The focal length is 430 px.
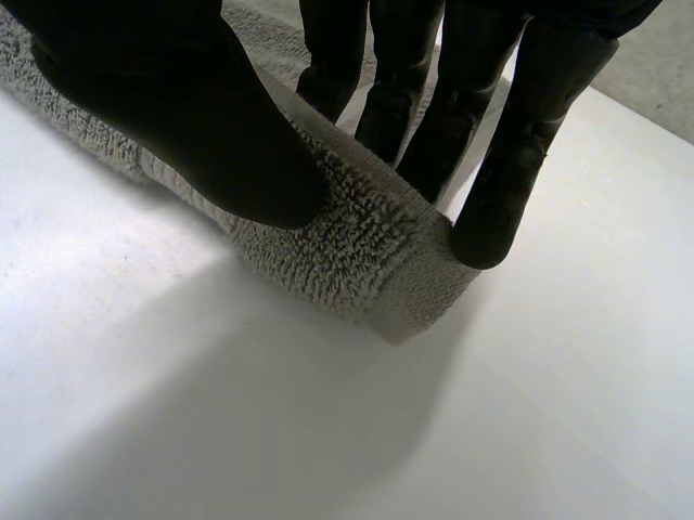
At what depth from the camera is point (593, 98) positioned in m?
0.518

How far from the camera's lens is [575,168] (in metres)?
0.376

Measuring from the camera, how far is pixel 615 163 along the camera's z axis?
0.410 meters

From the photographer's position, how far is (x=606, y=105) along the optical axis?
0.513 meters

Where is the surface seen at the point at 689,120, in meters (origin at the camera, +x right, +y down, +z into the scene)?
(0.421, -0.165, 0.515)

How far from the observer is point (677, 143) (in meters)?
0.501

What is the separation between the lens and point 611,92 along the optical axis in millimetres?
546

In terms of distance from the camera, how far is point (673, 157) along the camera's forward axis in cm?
47.0

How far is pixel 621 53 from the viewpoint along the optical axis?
1.715ft

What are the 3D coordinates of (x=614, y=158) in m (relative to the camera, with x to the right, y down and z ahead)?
(0.266, -0.096, 0.416)

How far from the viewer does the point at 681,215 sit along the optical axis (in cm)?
38.6
